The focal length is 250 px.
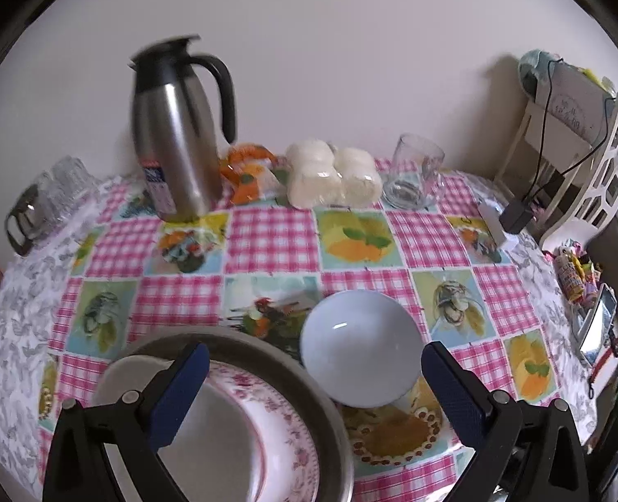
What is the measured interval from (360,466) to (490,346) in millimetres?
228

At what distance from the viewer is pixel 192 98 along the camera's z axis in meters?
0.259

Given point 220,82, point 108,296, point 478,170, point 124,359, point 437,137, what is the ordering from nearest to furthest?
point 124,359
point 220,82
point 108,296
point 437,137
point 478,170

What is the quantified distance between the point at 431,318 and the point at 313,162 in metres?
0.267

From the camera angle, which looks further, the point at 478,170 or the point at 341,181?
the point at 478,170

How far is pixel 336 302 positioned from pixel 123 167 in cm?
57.7

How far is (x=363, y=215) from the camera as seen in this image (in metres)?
0.391

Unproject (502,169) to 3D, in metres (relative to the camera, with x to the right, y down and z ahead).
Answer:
(0.561, -0.255, 0.550)

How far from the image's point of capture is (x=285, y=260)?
32.4cm

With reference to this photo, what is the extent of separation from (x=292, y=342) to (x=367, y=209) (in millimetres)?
253

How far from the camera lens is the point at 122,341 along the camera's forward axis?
231mm

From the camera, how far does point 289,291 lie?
0.970 ft

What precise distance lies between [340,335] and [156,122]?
33.8 cm

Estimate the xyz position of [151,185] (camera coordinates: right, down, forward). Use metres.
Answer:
(-0.228, -0.100, 0.307)

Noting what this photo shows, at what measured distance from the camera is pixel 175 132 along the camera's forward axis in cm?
26.6

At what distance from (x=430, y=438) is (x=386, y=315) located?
14.9 centimetres

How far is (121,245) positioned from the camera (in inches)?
12.68

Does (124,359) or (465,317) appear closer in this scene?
(124,359)

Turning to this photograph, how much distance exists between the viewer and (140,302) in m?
0.267

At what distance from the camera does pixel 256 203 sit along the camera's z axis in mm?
394

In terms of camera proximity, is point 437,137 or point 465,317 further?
point 437,137

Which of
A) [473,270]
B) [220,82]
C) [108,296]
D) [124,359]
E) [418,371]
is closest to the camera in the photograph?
[124,359]

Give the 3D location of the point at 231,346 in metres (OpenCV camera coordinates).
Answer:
(-0.064, 0.078, 0.191)
